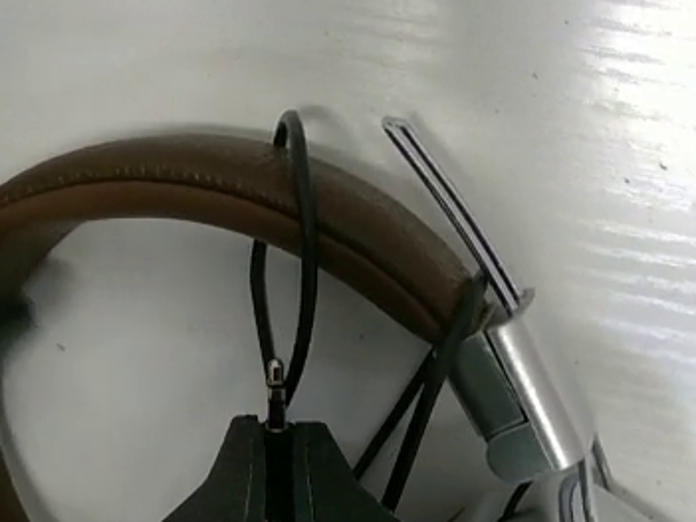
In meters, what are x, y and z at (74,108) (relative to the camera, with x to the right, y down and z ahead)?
(-0.059, -0.033, 0.166)

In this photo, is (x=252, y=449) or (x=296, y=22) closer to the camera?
(x=252, y=449)

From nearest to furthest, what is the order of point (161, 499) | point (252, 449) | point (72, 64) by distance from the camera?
point (252, 449), point (72, 64), point (161, 499)

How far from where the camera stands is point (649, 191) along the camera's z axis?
0.490 feet

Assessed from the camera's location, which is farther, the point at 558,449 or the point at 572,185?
the point at 572,185

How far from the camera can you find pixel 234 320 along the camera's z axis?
17.2cm

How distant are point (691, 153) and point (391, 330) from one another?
6.5 cm

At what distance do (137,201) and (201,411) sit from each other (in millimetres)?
63

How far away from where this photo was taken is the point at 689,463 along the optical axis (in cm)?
16.1

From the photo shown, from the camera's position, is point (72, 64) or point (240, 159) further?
point (72, 64)

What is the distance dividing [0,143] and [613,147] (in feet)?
0.42

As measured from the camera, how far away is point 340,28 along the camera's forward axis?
0.499ft

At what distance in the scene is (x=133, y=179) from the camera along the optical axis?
5.40 inches

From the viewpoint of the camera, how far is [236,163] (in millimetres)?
137

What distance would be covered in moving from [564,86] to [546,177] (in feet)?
0.06

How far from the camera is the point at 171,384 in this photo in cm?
17.9

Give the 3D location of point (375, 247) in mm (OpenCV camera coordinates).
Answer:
(4, -2, 131)

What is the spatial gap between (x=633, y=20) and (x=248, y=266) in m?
0.09

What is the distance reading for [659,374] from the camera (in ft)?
0.52

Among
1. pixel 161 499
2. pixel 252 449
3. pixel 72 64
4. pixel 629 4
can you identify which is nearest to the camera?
pixel 252 449

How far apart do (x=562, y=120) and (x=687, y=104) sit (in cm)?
2.1

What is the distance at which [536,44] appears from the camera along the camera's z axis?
0.481 ft

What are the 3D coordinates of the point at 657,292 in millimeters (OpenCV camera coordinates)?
(59, 6, 154)
